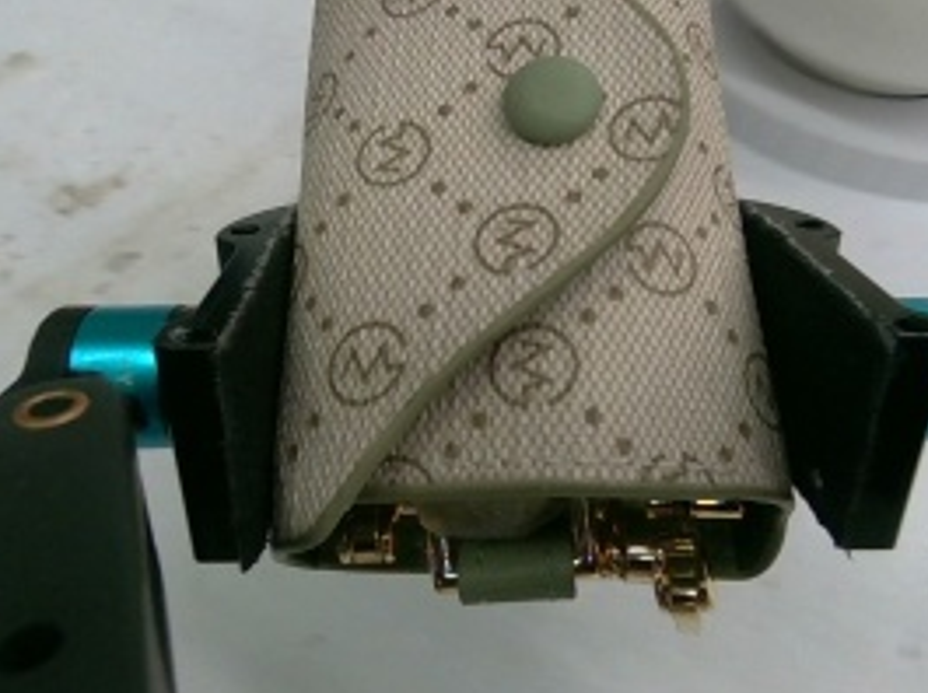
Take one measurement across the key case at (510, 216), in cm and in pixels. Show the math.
Real span ~ 5.5 cm
Edges: (298, 215), (735, 219)
Apparent span = sqrt((735 - 298)**2 + (219 - 215)**2) = 437 px
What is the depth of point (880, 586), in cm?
15.9
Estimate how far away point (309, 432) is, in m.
0.085
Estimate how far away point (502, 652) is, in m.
0.150
